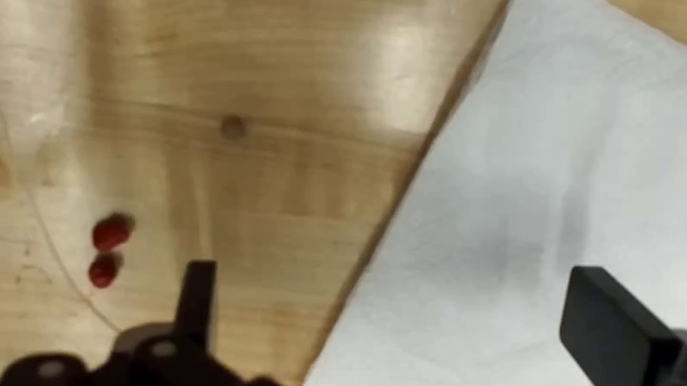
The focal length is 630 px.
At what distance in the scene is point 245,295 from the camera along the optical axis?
17.6cm

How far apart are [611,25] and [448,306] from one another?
3.26 inches

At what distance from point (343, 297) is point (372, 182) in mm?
35

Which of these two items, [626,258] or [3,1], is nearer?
[3,1]

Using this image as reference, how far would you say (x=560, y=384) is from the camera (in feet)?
0.64

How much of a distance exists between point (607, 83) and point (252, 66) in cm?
8.9

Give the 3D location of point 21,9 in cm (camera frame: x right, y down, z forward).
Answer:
(-7.6, -4.4, 14.6)

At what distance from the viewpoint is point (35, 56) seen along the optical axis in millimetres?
149

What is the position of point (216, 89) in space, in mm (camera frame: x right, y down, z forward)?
(-32, -26, 158)

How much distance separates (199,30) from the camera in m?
0.15

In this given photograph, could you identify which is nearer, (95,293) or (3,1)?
(3,1)

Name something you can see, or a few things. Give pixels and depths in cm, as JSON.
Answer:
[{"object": "napkin", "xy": [588, 217], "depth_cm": 18.0}]

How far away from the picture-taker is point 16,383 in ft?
0.32

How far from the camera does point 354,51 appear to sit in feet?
0.53

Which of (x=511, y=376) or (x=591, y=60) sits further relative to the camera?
(x=511, y=376)

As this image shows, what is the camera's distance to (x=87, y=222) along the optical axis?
0.537 feet

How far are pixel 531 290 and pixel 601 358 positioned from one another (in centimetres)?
3.7

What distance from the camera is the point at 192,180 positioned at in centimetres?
16.4
